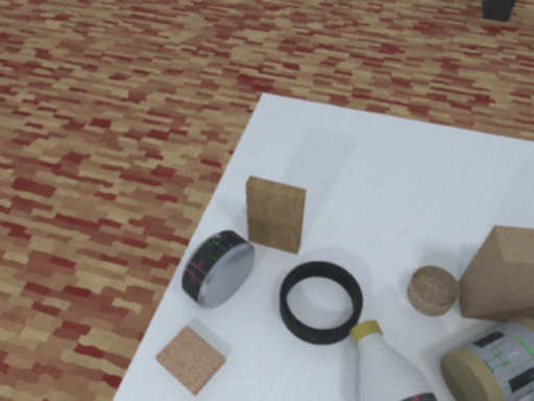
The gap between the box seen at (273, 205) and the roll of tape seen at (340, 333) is 3 cm.
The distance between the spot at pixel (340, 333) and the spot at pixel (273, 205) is 15 cm.
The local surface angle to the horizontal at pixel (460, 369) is 90 degrees.
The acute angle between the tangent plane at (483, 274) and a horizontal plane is 90 degrees.
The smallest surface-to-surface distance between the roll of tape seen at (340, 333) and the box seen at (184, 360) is 7 cm.
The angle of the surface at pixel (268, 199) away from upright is 0 degrees.
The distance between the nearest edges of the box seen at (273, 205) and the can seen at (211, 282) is 3 cm.
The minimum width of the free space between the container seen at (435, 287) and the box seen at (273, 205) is 13 cm.
